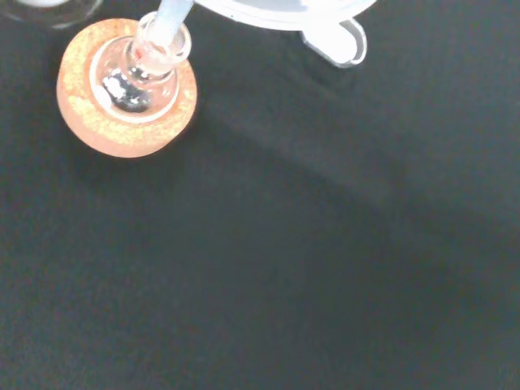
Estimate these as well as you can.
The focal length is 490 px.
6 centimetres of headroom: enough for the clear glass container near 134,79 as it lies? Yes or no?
No.

